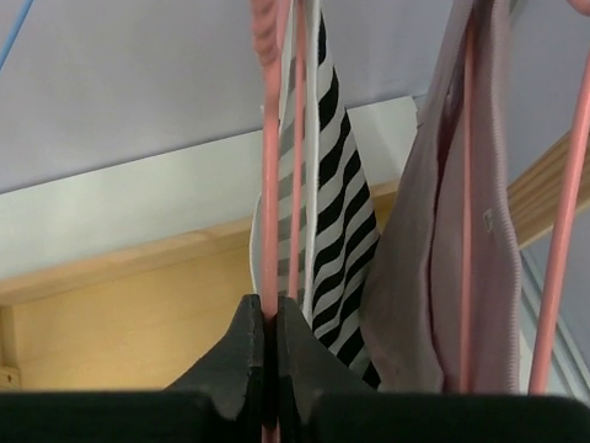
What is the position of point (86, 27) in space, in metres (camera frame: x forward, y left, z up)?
(0.448, 0.195, 0.181)

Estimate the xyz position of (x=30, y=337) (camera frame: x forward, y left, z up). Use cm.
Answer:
(54.6, 31.2, -13.7)

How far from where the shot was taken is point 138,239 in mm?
608

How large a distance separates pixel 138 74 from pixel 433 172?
14.53 inches

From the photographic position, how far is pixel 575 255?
22.73 inches

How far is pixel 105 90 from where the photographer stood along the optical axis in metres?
0.525

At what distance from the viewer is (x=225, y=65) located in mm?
551

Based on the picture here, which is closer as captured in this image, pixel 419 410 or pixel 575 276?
pixel 419 410

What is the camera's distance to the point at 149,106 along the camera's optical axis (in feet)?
1.875

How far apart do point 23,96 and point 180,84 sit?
164mm

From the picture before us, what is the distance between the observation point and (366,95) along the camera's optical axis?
68.6 cm

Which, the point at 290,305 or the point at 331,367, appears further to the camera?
the point at 290,305

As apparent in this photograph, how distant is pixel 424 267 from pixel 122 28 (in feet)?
1.209

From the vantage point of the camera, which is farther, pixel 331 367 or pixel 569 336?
pixel 569 336

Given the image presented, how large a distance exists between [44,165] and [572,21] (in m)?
0.625

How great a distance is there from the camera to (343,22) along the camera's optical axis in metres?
0.546

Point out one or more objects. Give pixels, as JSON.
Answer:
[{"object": "pale pink garment", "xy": [456, 265]}]

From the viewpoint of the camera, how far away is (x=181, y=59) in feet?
1.709
